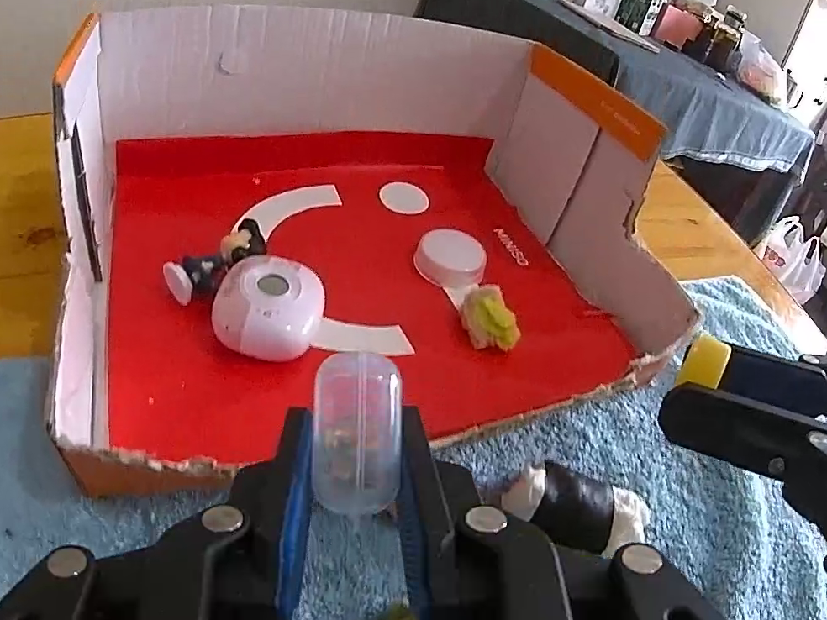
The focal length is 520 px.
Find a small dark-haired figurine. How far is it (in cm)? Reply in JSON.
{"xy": [190, 279], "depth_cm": 22.8}
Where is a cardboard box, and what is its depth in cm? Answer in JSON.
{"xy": [572, 146], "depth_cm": 29.0}
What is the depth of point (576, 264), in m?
0.301
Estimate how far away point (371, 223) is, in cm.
30.4
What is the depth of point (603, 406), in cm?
23.5
